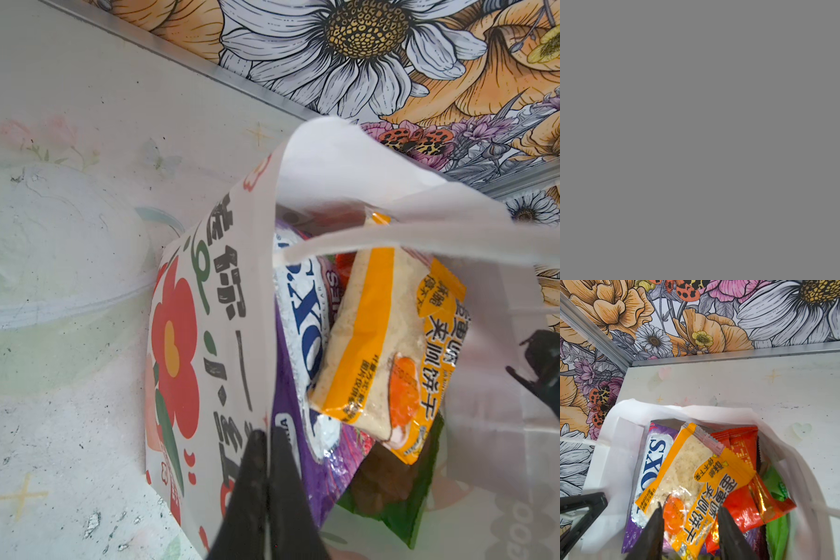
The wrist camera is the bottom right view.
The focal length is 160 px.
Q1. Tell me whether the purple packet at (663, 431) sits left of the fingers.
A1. yes

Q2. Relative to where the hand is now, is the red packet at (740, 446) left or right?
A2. right

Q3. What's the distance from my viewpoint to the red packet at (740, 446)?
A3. approx. 0.144 meters

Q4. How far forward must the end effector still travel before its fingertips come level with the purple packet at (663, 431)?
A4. approx. 0.106 meters

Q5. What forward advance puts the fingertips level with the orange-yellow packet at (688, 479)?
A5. approx. 0.045 meters

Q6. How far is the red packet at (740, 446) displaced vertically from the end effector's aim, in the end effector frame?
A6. 0.006 meters up

